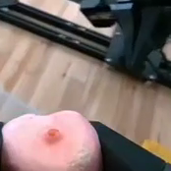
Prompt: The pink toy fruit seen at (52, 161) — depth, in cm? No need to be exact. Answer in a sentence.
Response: The camera is separated from the pink toy fruit seen at (52, 161) by 9 centimetres.

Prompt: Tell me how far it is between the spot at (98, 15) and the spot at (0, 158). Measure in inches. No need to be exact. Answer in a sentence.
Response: The actual distance between the spot at (98, 15) and the spot at (0, 158) is close to 17 inches.

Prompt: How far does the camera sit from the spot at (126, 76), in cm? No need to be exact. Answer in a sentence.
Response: Looking through the camera, the spot at (126, 76) is about 79 centimetres away.

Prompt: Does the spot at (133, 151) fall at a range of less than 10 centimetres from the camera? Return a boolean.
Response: True

